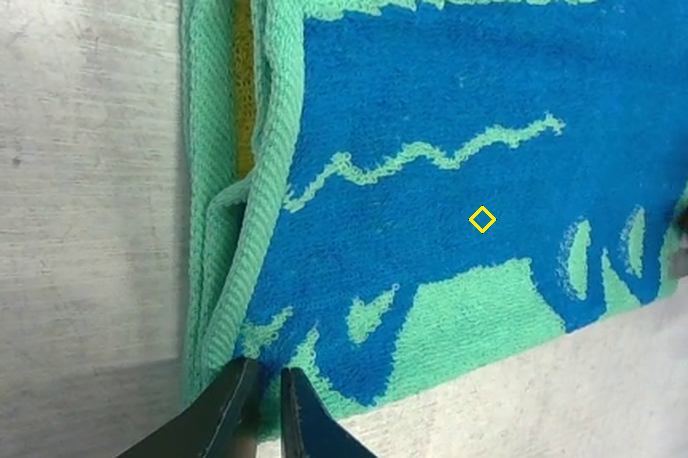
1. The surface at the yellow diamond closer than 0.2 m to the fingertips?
Yes.
